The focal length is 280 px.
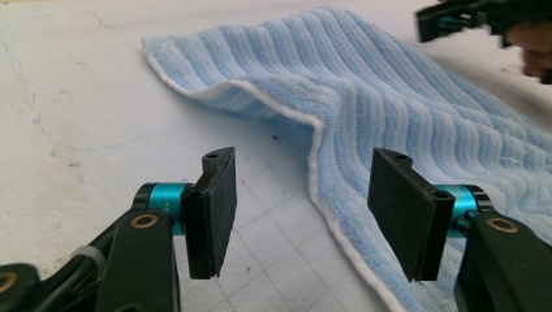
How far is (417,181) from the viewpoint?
78 mm

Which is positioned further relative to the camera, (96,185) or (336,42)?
(336,42)

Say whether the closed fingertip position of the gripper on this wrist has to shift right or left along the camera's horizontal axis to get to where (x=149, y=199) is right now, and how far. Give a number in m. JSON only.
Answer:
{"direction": "left", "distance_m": 0.044}

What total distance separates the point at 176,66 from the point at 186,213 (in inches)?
6.94

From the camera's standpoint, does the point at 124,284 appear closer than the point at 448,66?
Yes

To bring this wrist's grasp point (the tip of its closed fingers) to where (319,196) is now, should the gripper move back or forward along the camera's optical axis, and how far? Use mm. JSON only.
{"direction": "forward", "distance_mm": 47}

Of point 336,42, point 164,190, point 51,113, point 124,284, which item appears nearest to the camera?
point 124,284

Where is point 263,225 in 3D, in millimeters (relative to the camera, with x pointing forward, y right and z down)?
(143, -6, 35)

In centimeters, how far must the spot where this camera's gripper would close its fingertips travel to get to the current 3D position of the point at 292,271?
4.9

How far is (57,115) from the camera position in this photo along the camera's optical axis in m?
0.168

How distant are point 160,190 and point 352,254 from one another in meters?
0.102

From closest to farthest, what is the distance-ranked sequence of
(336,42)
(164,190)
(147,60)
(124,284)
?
(124,284), (164,190), (147,60), (336,42)

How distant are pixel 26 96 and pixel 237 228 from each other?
0.158m

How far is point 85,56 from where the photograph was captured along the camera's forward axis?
8.36 inches

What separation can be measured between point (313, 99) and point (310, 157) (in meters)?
0.035

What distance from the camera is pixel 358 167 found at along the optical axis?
178mm

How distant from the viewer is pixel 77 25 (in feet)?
0.788

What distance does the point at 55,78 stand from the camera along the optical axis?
0.190 metres

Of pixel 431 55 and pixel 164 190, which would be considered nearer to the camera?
pixel 164 190

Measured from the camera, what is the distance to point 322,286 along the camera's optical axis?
0.419 feet

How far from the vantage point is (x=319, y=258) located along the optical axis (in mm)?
137

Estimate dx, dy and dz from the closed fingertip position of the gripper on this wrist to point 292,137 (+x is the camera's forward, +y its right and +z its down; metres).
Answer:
(0.079, 0.001, -0.020)

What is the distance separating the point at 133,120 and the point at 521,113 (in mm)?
342

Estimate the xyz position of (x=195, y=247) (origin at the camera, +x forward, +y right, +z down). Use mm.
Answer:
(74, -21, 24)

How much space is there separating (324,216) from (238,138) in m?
0.073

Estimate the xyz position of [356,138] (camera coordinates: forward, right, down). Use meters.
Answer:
(0.182, 0.051, -0.011)

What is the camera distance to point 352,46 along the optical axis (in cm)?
25.3
